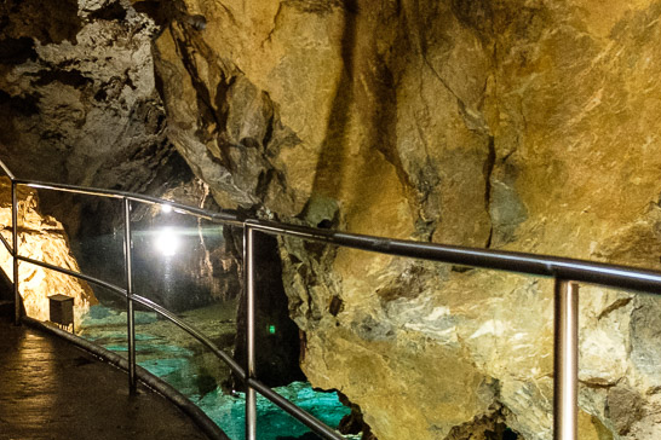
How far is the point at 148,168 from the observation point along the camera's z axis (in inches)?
553

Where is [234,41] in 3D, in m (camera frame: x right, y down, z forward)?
(-0.77, -1.40, 7.02)

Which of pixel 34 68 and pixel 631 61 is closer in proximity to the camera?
pixel 631 61

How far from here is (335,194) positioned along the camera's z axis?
734 centimetres

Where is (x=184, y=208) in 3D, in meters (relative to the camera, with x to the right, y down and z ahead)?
(-0.56, -0.04, 3.32)

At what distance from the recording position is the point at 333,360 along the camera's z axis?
31.5 feet

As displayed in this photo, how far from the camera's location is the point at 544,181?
6252 mm

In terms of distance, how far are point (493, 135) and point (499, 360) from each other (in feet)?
7.25

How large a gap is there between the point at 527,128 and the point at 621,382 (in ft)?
7.41

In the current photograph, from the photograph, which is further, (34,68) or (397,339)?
(34,68)

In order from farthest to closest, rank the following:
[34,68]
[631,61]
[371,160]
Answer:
[34,68] > [371,160] > [631,61]

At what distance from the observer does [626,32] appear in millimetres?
5724

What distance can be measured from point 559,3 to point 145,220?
39.8 feet

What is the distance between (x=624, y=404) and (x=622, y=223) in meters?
1.64

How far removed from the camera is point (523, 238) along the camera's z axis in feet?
21.3

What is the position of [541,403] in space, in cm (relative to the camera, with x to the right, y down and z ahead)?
(182, 162, 791)

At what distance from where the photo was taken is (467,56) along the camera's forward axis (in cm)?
610

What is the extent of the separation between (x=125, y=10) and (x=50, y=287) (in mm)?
3756

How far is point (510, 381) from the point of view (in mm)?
7930

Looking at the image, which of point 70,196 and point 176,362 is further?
point 70,196

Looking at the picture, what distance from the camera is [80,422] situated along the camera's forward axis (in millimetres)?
3691

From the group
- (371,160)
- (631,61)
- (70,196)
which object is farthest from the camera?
(70,196)

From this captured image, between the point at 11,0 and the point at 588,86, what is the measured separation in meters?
7.17
